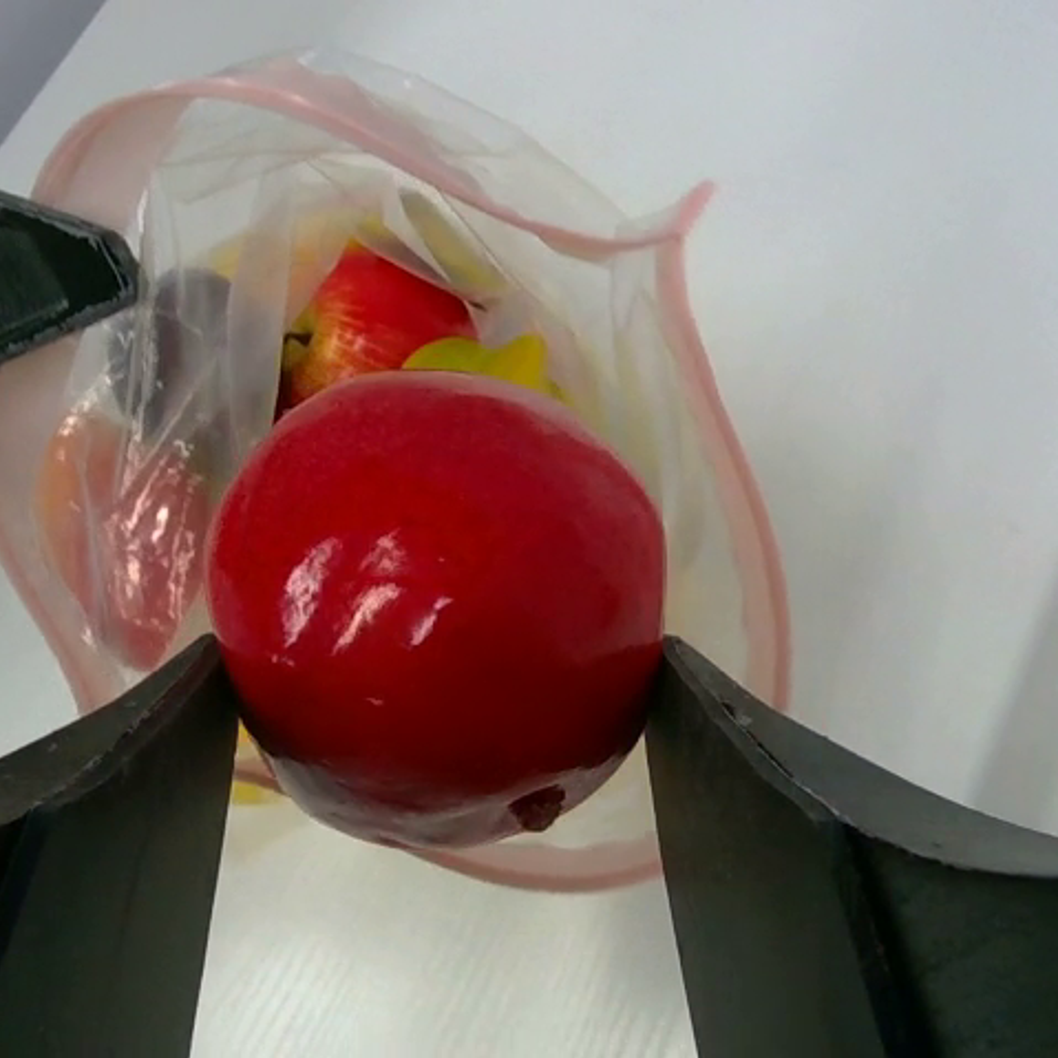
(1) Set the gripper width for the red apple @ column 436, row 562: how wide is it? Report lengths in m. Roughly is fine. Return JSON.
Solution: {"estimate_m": 0.06}
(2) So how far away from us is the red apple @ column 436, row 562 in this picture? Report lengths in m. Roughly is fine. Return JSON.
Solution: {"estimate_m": 0.11}
